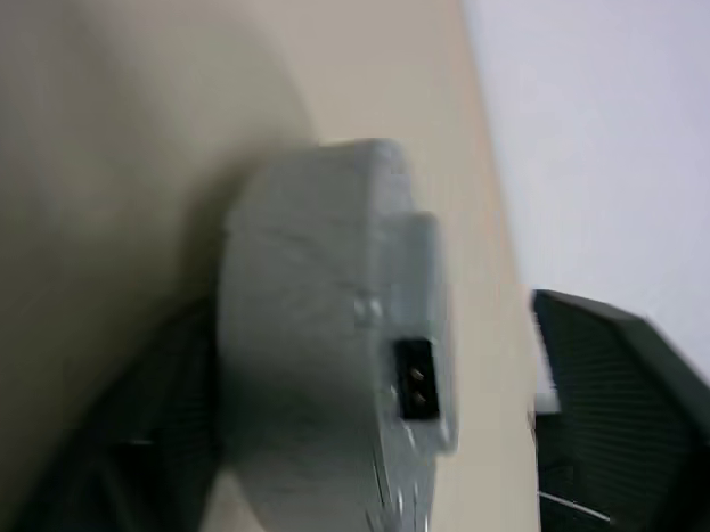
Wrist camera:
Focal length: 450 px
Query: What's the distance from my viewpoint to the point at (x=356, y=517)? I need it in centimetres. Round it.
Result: 8 cm
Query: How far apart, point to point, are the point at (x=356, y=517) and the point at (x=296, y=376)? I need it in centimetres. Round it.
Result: 3 cm
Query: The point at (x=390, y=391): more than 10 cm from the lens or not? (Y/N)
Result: N
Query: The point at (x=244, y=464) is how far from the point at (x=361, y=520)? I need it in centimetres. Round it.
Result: 2 cm
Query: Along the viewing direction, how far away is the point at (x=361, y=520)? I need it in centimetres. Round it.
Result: 8 cm
